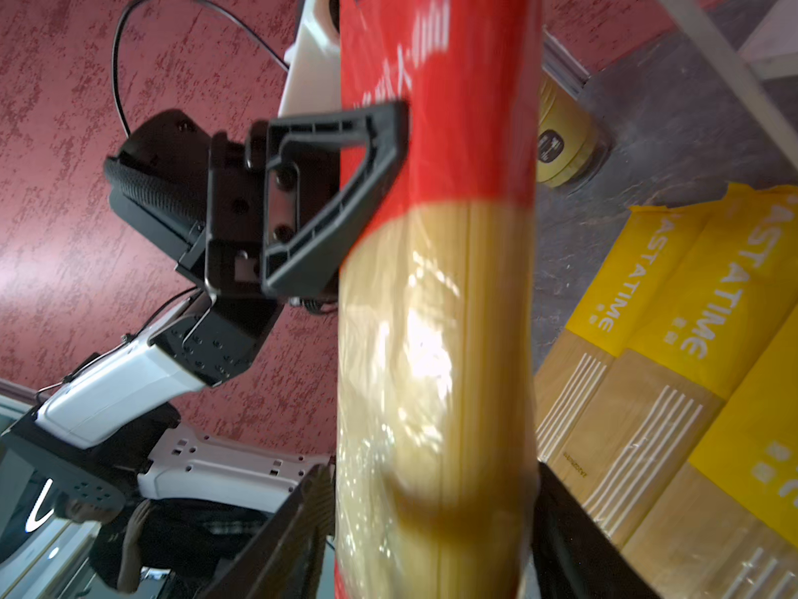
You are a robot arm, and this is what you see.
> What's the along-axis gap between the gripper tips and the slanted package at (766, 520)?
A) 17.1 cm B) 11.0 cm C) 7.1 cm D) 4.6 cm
D
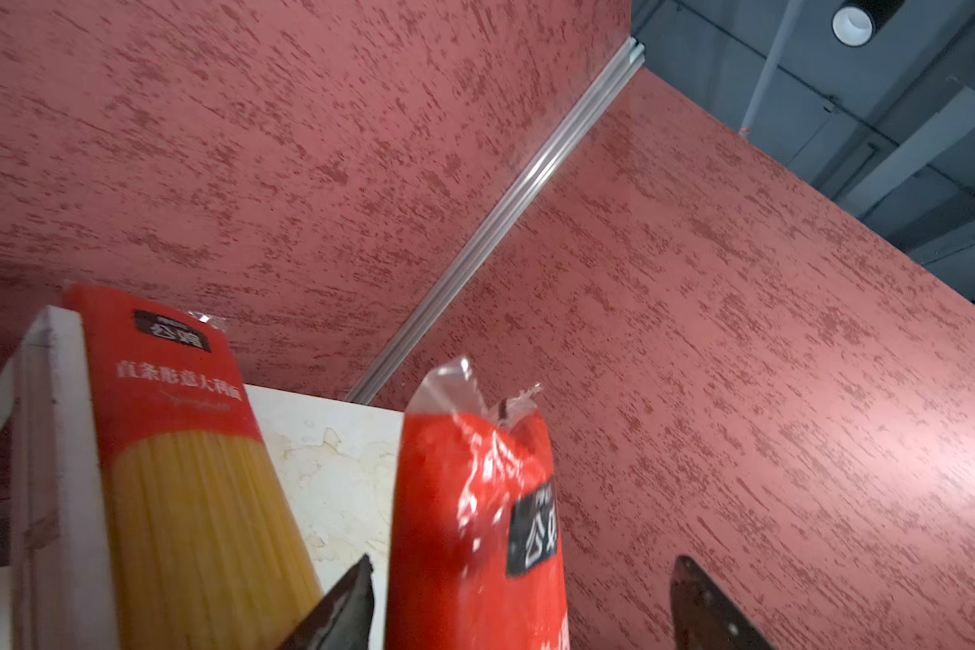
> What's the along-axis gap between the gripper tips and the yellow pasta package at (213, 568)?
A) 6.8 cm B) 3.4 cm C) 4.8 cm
C
